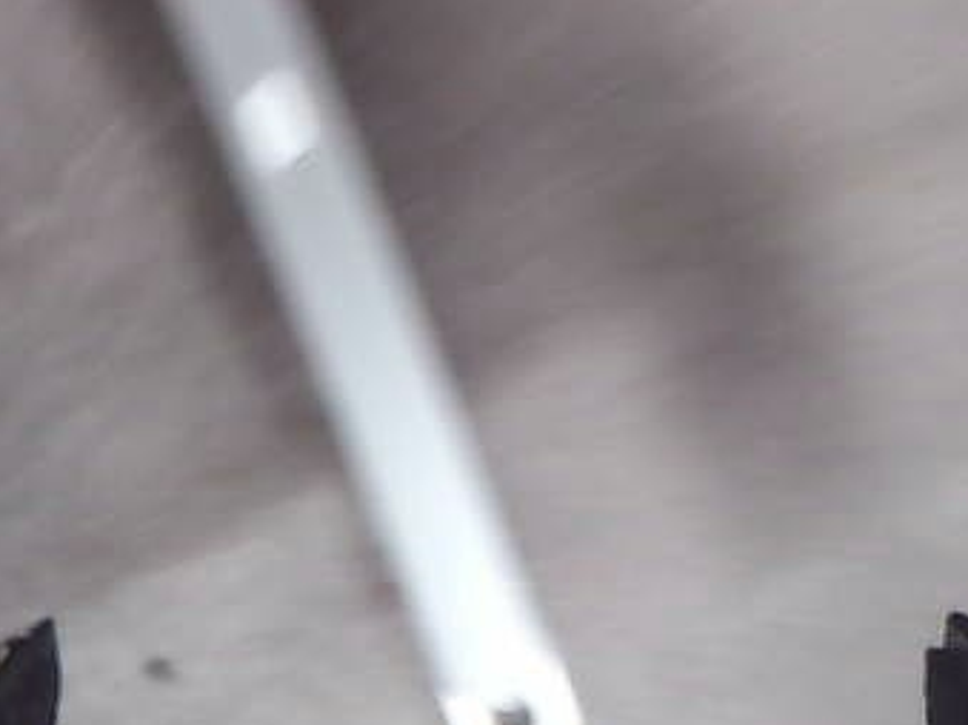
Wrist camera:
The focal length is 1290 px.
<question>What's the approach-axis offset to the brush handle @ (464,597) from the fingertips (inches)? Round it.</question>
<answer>About 4 in</answer>
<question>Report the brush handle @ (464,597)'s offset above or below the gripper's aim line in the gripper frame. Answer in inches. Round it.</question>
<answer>Down: 2 in</answer>
